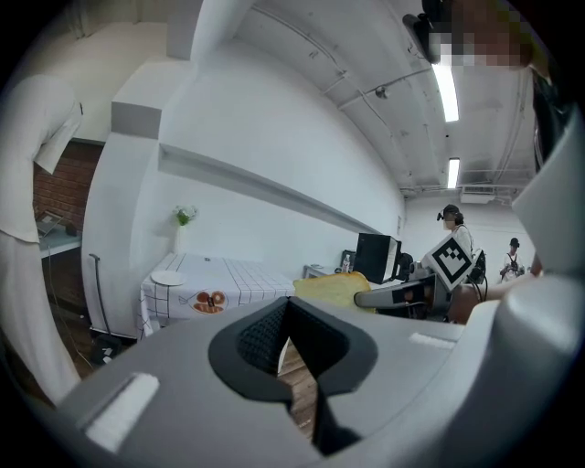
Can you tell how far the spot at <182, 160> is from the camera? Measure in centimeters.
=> Its depth is about 80.1 centimeters.
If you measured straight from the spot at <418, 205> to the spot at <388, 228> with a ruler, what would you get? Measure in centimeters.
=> ~258.7 centimeters
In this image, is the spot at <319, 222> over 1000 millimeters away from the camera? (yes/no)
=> Yes.
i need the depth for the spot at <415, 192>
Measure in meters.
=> Estimated at 3.698 meters.
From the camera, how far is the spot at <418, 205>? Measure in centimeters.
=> Its depth is about 392.1 centimeters.
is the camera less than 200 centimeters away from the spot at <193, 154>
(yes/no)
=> Yes.
